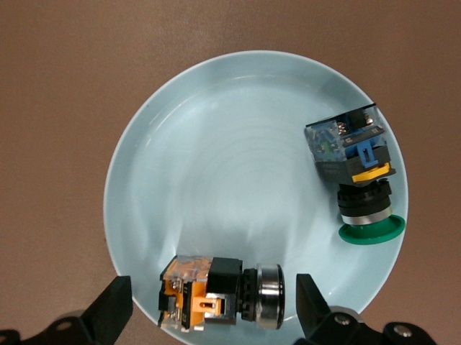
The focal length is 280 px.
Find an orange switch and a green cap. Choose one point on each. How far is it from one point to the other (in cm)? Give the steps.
Orange switch: pixel (216, 293), depth ≈ 14.3 cm
Green cap: pixel (373, 231), depth ≈ 16.3 cm
Offset across the image ≈ 9.5 cm
Depth offset = 16.3 - 14.3 = 2.0 cm
Total distance = √(offset across the image² + depth offset²) = √(9.5² + 2.0²) = 9.7 cm
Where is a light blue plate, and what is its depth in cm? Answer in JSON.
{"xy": [216, 144], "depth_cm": 17.6}
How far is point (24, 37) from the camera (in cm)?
15.9
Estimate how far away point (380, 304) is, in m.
0.200
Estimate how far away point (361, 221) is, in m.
0.162
